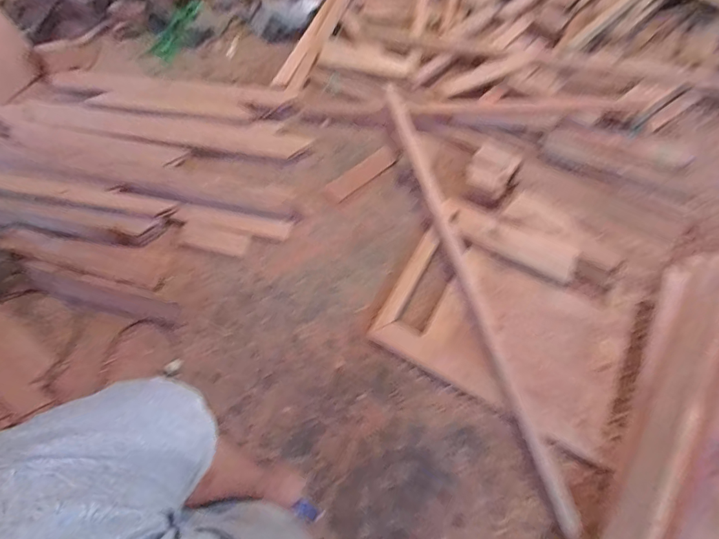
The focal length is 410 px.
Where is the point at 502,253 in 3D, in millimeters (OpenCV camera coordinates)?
(588, -66, 1694)

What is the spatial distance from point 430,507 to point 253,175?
1.48 m

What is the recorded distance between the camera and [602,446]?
140.9cm

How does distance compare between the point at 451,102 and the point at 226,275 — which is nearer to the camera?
the point at 226,275

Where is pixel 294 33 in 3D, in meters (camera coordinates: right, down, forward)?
(-0.358, -1.300, 2.272)

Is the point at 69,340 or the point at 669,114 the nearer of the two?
the point at 69,340

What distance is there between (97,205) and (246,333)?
81.5cm

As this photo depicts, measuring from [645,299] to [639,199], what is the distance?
0.52 metres

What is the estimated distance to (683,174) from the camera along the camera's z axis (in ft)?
6.51

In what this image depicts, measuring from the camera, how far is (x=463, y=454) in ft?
4.62

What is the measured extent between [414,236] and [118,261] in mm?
1184

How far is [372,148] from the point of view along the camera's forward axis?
6.478 feet

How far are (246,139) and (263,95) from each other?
300 mm

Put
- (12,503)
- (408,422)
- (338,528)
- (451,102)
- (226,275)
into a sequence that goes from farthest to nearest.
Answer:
(451,102) → (226,275) → (408,422) → (338,528) → (12,503)

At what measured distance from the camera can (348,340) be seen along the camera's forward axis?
5.123 ft

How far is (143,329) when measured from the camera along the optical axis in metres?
1.55

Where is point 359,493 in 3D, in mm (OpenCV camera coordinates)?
(0, 733, 1359)

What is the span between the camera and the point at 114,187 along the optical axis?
1.73m

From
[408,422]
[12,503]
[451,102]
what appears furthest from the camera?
[451,102]

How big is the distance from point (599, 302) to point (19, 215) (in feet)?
7.67

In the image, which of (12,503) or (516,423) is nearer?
(12,503)

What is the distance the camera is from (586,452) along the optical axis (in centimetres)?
139.2

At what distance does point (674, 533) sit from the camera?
4.091 feet
